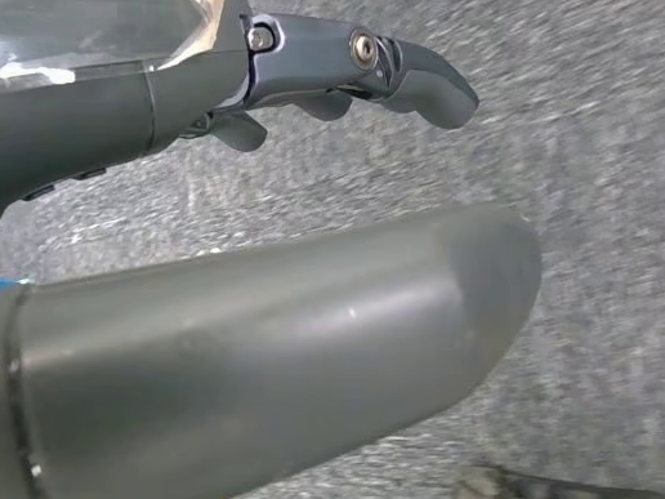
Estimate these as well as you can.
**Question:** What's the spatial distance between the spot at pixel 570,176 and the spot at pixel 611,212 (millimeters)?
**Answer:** 25 millimeters

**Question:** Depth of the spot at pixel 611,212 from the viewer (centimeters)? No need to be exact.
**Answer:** 25 centimeters

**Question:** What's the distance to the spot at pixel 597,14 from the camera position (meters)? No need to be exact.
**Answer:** 0.26 meters

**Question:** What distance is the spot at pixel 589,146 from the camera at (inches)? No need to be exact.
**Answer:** 10 inches

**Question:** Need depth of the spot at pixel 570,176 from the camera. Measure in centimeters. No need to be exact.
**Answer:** 26 centimeters

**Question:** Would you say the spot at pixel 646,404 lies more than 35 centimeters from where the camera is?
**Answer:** no

